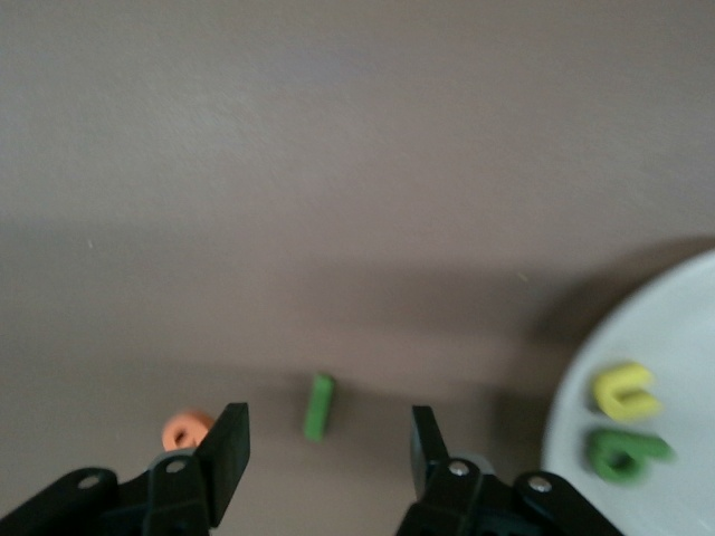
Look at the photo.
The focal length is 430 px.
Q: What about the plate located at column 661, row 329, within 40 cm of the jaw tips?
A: Yes.
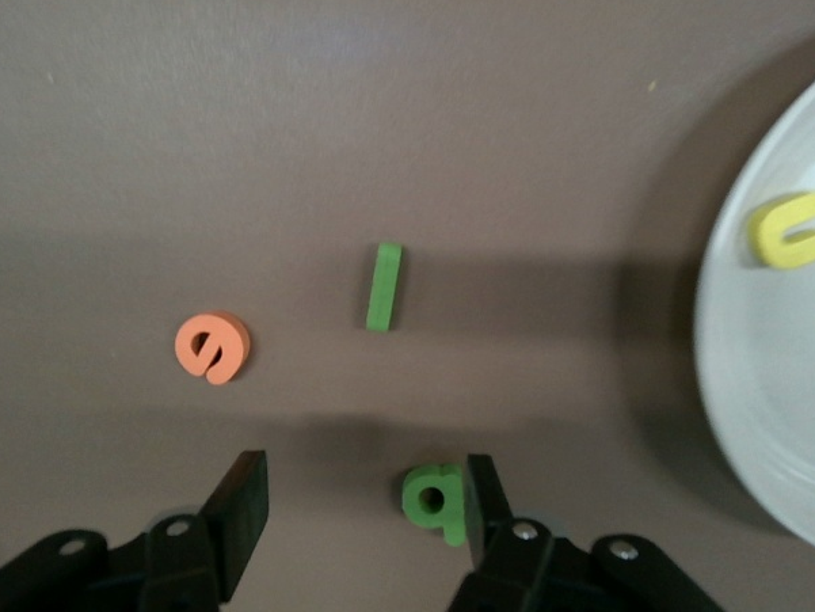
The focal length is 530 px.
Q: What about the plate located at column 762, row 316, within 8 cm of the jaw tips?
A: No.
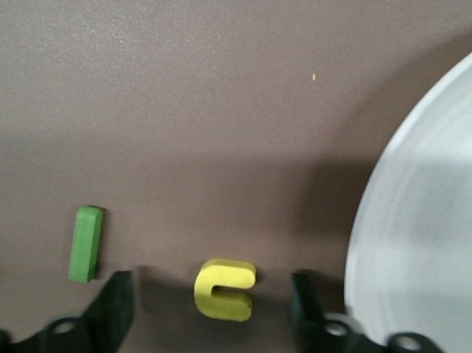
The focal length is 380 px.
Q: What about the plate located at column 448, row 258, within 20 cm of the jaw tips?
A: Yes.
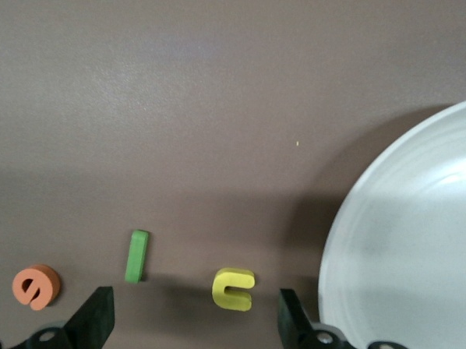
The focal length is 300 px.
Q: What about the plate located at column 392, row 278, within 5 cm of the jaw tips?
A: No.
